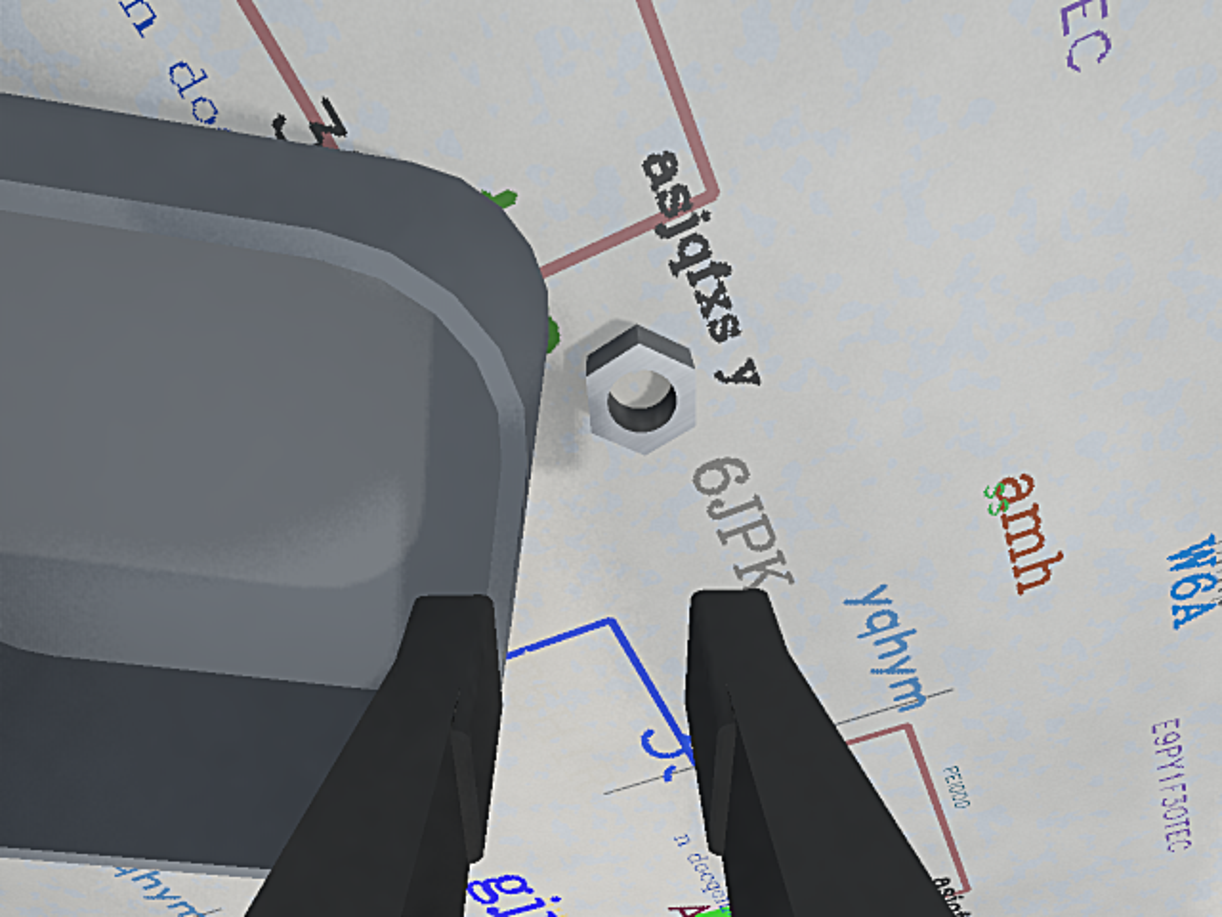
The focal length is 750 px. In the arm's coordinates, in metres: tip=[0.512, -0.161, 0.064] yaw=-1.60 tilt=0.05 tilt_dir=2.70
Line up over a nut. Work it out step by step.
Nut: at (648, 419)
Spot straight below the gripper: (595, 437)
Error right in the picture ≈ 0.010 m
Error up in the picture ≈ 0.007 m
Picture right, in the arm's axes = (cos(yaw), sin(yaw)) = (cos(-1.60), sin(-1.60)) = (-0.029, -1.000)
Picture up, in the arm's axes = (-sin(yaw), cos(yaw)) = (1.000, -0.029)
Move = error right × picture right + error up × picture up = 0.010 × (-0.029, -1.000) + 0.007 × (1.000, -0.029) = (0.007, -0.010) m
Target = tip + move = (0.512, -0.161) + (0.007, -0.010) = (0.519, -0.171) m
Length of the move = √(0.007² + (-0.010)²) = 0.012 m
Lined up to begin with (within 0.02 m)? 0.012 < 0.02, so yes
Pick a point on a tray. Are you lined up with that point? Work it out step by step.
Tray: at (235, 467)
Spot straight below the gripper: (595, 437)
Error right in the picture ≈ -0.071 m
Error up in the picture ≈ -0.005 m
Picture right, in the arm's axes = (cos(yaw), sin(yaw)) = (cos(-1.60), sin(-1.60)) = (-0.029, -1.000)
Picture up, in the arm's axes = (-sin(yaw), cos(yaw)) = (1.000, -0.029)
Move = error right × picture right + error up × picture up = -0.071 × (-0.029, -1.000) + (-0.005) × (1.000, -0.029) = (-0.003, 0.071) m
Target = tip + move = (0.512, -0.161) + (-0.003, 0.071) = (0.509, -0.090) m
Length of the move = √((-0.003)² + 0.071²) = 0.071 m
Lined up (within 0.02 m)? 0.071 ≥ 0.02, so no
